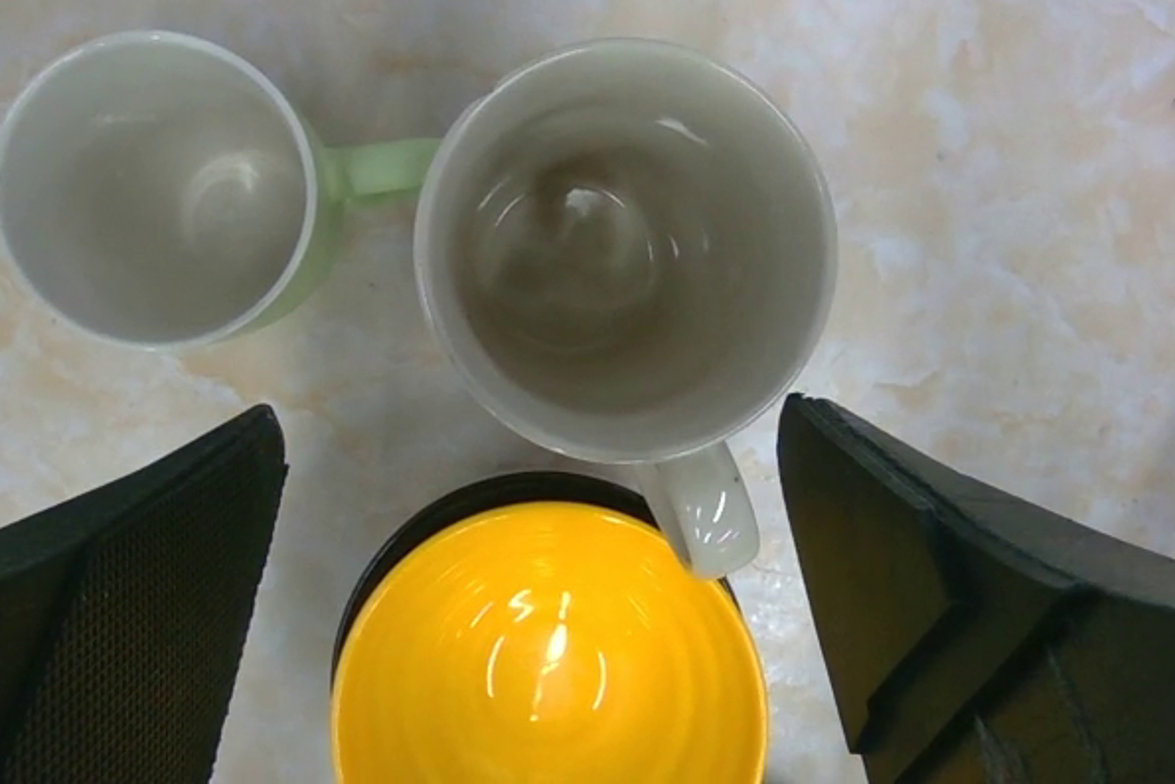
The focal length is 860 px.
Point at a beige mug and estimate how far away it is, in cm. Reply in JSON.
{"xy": [623, 249], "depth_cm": 32.2}
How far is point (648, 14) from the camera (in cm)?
32.3
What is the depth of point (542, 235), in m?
0.32
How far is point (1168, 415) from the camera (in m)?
0.34
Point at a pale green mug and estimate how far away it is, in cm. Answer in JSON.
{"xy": [149, 190], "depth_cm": 28.5}
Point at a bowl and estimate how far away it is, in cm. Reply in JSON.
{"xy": [549, 646], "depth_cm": 26.4}
